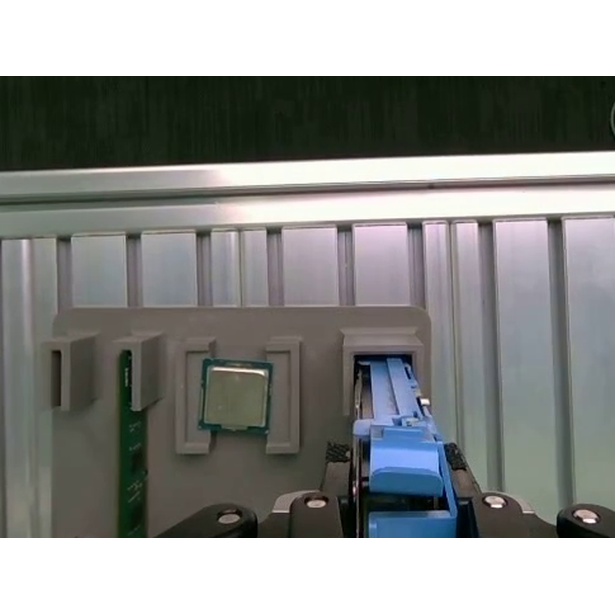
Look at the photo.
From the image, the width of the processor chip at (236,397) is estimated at 3.6cm.
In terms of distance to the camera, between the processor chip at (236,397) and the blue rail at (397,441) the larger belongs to the processor chip.
